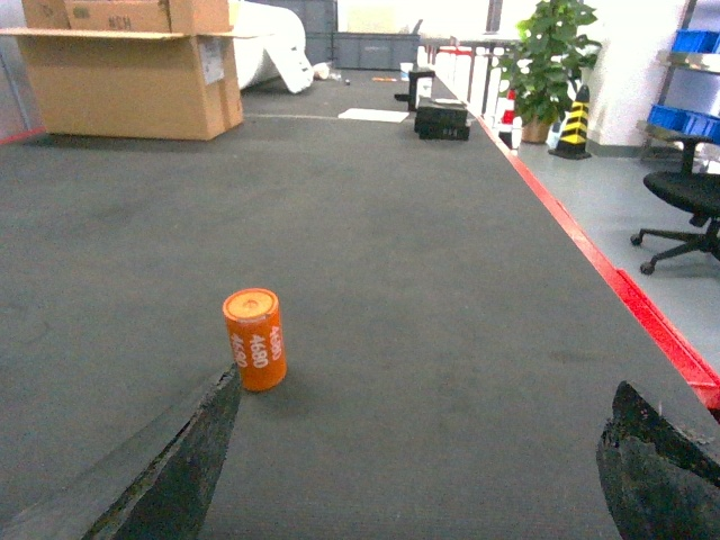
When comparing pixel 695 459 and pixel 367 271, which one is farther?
pixel 367 271

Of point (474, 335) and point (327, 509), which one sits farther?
point (474, 335)

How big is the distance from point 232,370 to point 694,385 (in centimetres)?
48.9

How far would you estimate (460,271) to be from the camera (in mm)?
612

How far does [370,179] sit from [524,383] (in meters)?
0.62

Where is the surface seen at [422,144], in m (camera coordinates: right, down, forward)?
(0.143, -0.362, 1.199)

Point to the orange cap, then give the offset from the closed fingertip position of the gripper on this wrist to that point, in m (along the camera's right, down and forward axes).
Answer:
(254, 339), offset (-0.103, 0.026, 0.273)

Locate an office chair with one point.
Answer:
(686, 204)

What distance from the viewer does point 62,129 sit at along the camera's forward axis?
1214mm

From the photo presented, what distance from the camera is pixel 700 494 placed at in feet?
0.24

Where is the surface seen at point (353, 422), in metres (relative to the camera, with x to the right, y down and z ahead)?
(-0.012, 0.119, 0.380)

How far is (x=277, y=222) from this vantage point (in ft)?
2.45

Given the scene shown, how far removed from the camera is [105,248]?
2.125 feet

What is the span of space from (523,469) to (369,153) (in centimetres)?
90.0

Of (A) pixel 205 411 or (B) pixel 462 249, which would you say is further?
(B) pixel 462 249

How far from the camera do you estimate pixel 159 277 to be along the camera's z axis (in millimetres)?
578

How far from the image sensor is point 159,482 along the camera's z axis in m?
0.07

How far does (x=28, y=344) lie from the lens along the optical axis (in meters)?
0.46

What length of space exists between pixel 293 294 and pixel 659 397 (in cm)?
39.5
